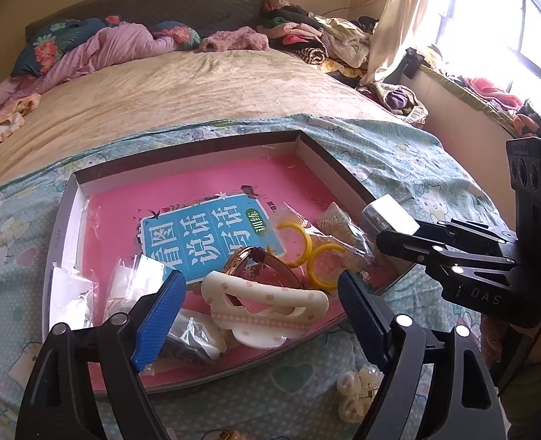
Q: What's the distance from my viewpoint to pixel (x=124, y=166)?
A: Roughly 21.7 cm from the viewpoint.
Q: Looking at this photo, would you say pixel (x=367, y=180) is nearer to the camera than pixel (x=110, y=317)? True or false?
A: false
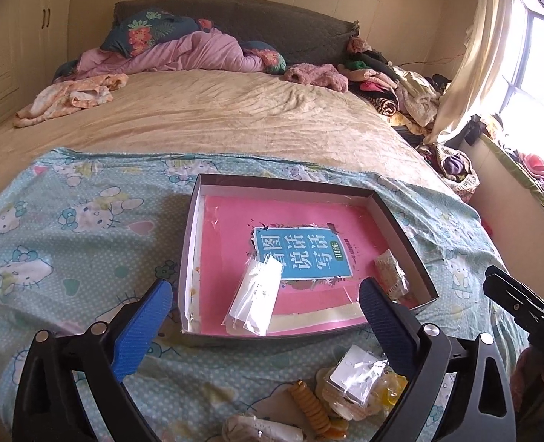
Q: What's the distance from my viewpoint to pixel (x=188, y=34)?
A: Roughly 97.9 cm from the viewpoint.
Q: Looking at this photo, would you say pixel (x=390, y=208) is nearer to the camera than pixel (x=302, y=82)? True or false?
A: true
